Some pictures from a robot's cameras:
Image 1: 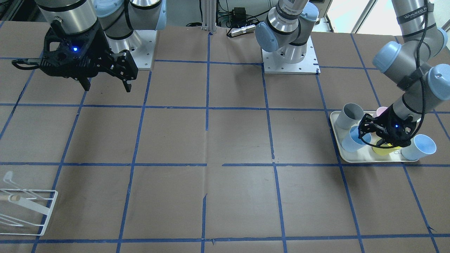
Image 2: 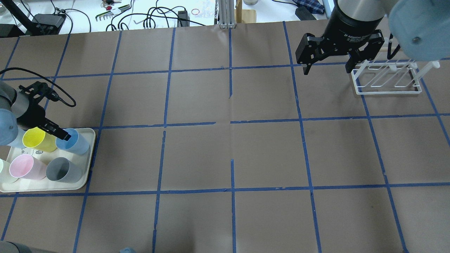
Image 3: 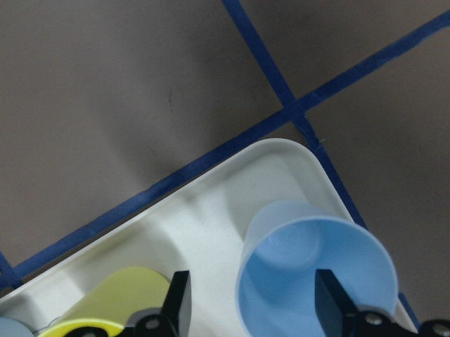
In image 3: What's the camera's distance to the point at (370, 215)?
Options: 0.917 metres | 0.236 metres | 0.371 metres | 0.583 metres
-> 0.236 metres
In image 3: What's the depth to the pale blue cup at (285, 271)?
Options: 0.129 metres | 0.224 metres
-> 0.224 metres
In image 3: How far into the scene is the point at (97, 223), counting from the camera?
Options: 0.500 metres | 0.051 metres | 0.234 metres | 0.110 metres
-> 0.234 metres
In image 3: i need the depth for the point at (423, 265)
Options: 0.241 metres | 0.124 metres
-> 0.241 metres
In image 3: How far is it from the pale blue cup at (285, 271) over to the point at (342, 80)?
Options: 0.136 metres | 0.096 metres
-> 0.136 metres
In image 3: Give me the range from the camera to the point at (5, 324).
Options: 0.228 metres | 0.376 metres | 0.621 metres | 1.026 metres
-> 0.228 metres
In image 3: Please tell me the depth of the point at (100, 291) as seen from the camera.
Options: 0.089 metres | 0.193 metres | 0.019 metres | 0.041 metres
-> 0.193 metres
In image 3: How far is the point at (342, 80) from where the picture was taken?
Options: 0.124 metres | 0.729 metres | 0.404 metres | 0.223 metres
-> 0.223 metres
